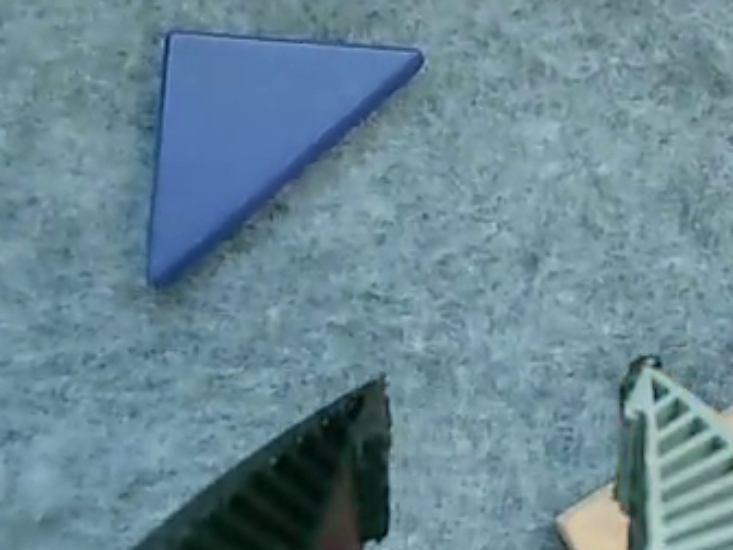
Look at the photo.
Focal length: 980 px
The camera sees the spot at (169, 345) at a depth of 18.4 centimetres.
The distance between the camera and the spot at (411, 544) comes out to 17.7 centimetres.
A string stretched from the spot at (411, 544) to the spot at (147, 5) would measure 11.4 centimetres.
